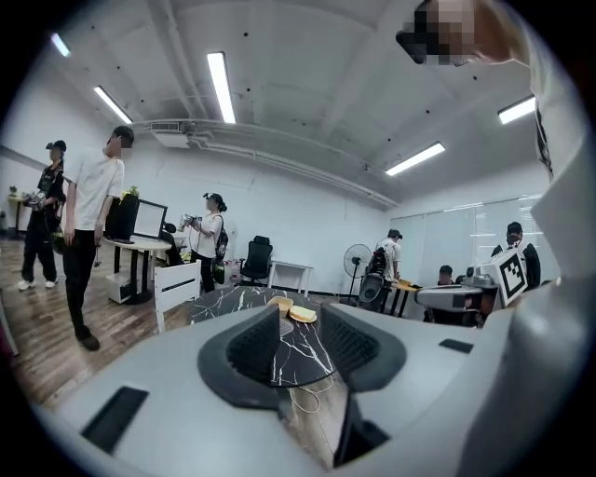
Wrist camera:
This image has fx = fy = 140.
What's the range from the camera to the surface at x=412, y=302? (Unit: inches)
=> about 93.3in
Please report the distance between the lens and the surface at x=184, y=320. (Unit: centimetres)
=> about 116.2cm
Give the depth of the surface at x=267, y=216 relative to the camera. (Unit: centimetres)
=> about 308.9cm
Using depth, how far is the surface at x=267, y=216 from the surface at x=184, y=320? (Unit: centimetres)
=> about 244.6cm
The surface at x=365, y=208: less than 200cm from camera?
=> no
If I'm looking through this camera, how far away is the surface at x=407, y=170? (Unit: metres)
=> about 3.080m
